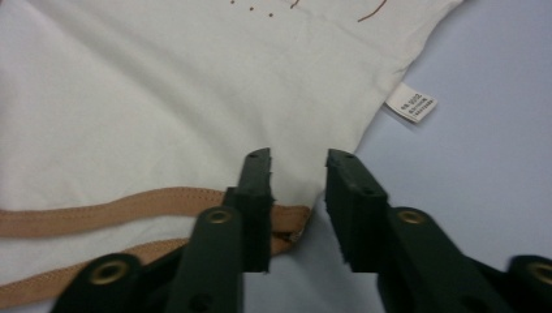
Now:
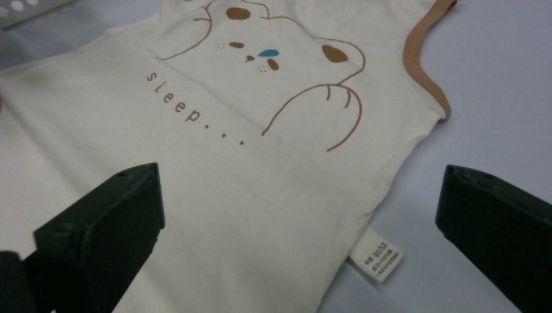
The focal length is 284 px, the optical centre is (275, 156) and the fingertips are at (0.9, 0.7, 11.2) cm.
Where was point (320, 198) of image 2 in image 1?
[354, 59]
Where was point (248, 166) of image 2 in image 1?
[279, 34]
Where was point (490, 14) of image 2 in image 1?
out of view
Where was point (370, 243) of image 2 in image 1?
[404, 94]
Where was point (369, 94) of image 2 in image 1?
out of view
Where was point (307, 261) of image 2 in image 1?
[346, 108]
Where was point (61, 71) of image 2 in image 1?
out of view
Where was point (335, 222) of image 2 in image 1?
[370, 77]
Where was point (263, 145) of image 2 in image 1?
[293, 17]
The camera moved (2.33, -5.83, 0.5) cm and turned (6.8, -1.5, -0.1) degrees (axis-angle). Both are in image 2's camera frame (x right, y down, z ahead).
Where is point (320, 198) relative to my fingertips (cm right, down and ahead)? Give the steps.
In image 1: (354, 59)
Lens distortion: small
Without the rotation = (354, 59) rotated by (-6.8, 1.5, 0.1) degrees = (360, 95)
Disparity in y = 95 - 198 = -103 px
Pixels from centre = 95 - 156 = -61 px
Depth = (focal length * move down - pixels from centre * move ahead) / disparity = (284 * (-5.83) - (-61) * 0.5) / (-103) = (-1655.72 - (-30.5)) / (-103) = -1625.22 / (-103) = 15.8 cm
Right of the camera = (x - centre x) * depth / focal length = (320 - 275) * 15.8 / 284 = 2.5 cm
Down from the camera = (y - centre y) * depth / focal length = (198 - 156) * 15.8 / 284 = 2.3 cm
From the fingertips = (right, down, depth) - fingertips = (2.5, 2.3, 15.8) - (0.9, 0.7, 11.2) = (1.6, 1.6, 4.6) cm
Between the fingers? no
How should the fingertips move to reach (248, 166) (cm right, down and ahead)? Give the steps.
In image 1: (279, 34)
Lens distortion: small
Without the rotation = (279, 34) rotated by (-6.8, 1.5, 0.1) degrees = (286, 72)
Disparity in y = 72 - 166 = -94 px
Pixels from centre = 72 - 156 = -84 px
Depth = (focal length * move down - pixels from centre * move ahead) / disparity = (284 * (-5.83) - (-84) * 0.5) / (-94) = (-1655.72 - (-42)) / (-94) = -1613.72 / (-94) = 17.2 cm
Right of the camera = (x - centre x) * depth / focal length = (248 - 275) * 17.2 / 284 = -1.6 cm
Down from the camera = (y - centre y) * depth / focal length = (166 - 156) * 17.2 / 284 = 0.6 cm
From the fingertips = (right, down, depth) - fingertips = (-1.6, 0.6, 17.2) - (0.9, 0.7, 11.2) = (-2.5, -0.1, 6.0) cm
Between the fingers? no
